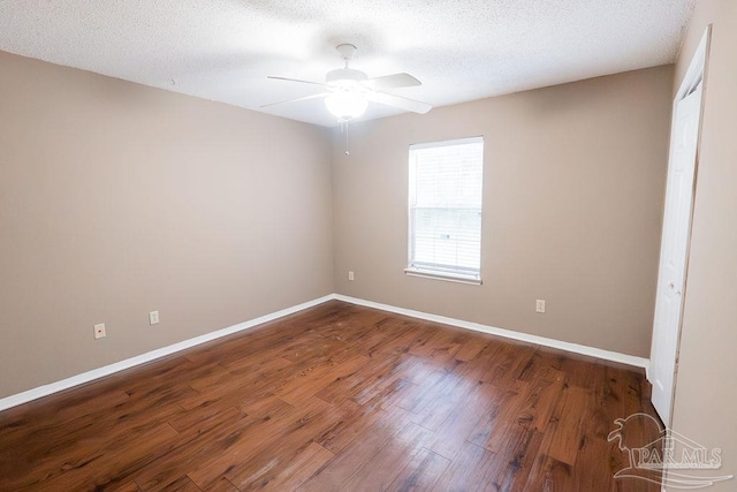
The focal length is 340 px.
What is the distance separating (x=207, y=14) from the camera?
1893mm

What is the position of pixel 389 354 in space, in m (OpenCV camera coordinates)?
(0.20, 1.03, 3.26)

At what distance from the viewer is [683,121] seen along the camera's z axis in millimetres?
2072

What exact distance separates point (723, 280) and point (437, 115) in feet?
10.6

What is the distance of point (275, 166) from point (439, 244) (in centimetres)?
219

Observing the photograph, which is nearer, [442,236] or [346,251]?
[442,236]

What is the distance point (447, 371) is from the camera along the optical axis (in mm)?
2922

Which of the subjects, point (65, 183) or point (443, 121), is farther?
point (443, 121)

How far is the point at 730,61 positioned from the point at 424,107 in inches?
69.8

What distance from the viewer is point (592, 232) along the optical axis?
3053 millimetres

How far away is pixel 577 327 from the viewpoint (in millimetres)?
3199

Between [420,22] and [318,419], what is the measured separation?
2556mm

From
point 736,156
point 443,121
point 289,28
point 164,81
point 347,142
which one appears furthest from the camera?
point 347,142

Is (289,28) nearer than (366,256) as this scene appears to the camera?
Yes

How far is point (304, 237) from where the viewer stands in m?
4.61

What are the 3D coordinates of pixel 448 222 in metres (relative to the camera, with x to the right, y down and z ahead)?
(0.93, -0.27, 4.00)

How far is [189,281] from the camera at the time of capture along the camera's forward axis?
3.45 meters

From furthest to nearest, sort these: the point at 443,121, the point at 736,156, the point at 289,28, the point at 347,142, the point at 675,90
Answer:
the point at 347,142 > the point at 443,121 > the point at 675,90 > the point at 289,28 > the point at 736,156

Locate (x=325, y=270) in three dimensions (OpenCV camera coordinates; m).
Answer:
(-0.62, 0.35, 4.96)

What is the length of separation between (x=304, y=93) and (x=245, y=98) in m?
0.61

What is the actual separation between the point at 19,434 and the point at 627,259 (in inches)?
181

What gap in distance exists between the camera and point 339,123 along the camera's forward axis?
14.8ft

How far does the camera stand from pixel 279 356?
3227 millimetres
